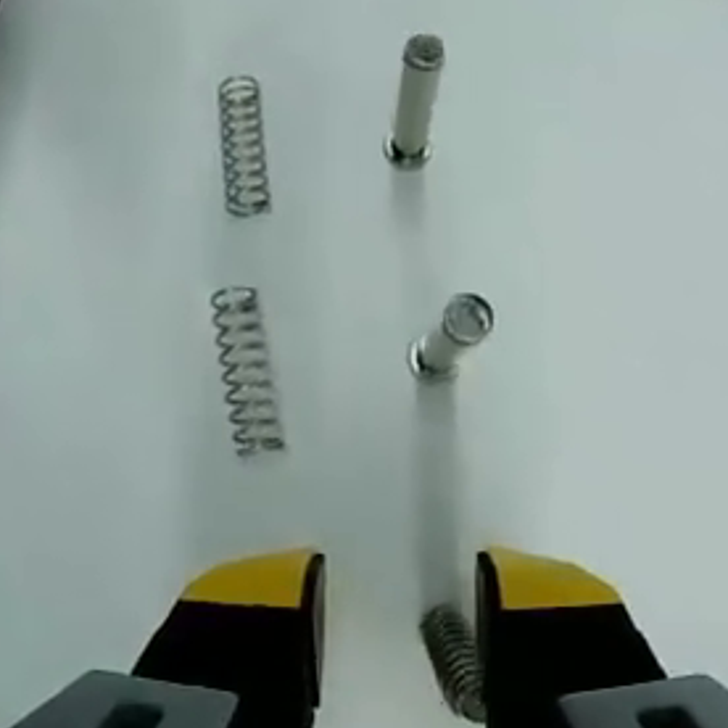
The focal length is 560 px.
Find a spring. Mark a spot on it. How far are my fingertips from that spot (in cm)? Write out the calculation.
Where the fingertips would meet: pixel (396, 570), depth ≈ 12.5 cm
Spring: pixel (243, 354), depth ≈ 17.7 cm
Ahead = object depth − fingertip depth = 17.7 − 12.5 = 5.2 cm
Right of the fingertips ≈ -4.8 cm
Down from the fingertips ≈ -4.9 cm
Distance = √(ahead² + right² + down²) = √(5.2² + (-4.8)² + (-4.9)²) = 8.6 cm
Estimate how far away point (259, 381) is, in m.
0.17
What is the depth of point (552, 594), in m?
0.08
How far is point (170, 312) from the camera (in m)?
0.18
